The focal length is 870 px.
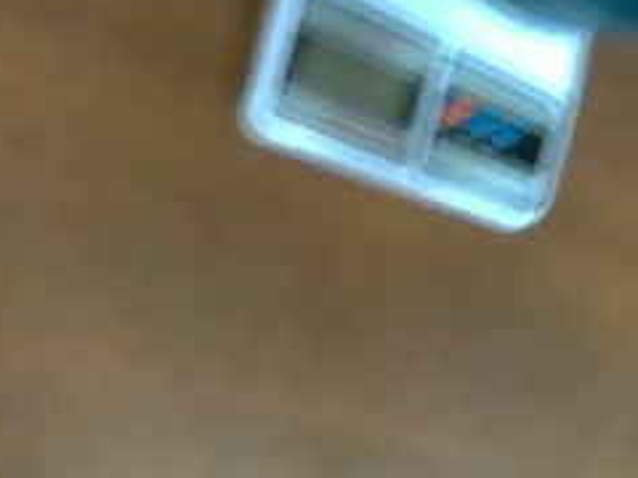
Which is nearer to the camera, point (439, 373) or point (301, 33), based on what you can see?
point (301, 33)

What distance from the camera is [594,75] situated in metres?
0.451

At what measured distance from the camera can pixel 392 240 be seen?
1.261 feet

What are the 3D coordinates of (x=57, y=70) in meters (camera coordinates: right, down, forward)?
(-0.094, -0.060, 0.318)

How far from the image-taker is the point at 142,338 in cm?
32.7

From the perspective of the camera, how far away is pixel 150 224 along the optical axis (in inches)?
13.02

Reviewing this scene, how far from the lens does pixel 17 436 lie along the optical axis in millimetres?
303

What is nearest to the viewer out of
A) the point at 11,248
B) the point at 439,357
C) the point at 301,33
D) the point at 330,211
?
the point at 11,248

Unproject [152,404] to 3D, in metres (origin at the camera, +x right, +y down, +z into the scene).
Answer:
(-0.063, 0.063, 0.327)

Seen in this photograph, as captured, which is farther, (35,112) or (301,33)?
(301,33)

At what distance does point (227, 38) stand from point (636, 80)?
0.238 m

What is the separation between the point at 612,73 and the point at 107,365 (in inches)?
11.93

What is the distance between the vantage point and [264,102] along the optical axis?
340 millimetres

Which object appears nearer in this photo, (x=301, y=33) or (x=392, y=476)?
(x=301, y=33)

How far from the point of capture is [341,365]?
0.368m

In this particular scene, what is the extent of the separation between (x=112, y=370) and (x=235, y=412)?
0.053 metres

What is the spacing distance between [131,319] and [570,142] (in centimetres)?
24.3

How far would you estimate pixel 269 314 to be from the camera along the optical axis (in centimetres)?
35.3

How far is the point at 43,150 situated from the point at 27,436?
0.102 meters

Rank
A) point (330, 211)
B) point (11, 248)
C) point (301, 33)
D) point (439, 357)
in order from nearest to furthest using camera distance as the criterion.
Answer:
point (11, 248)
point (301, 33)
point (330, 211)
point (439, 357)

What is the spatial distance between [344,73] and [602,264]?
0.605ft

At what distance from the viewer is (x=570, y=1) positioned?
1.004 ft

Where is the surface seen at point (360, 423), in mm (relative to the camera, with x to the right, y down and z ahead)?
(18, 81, 371)
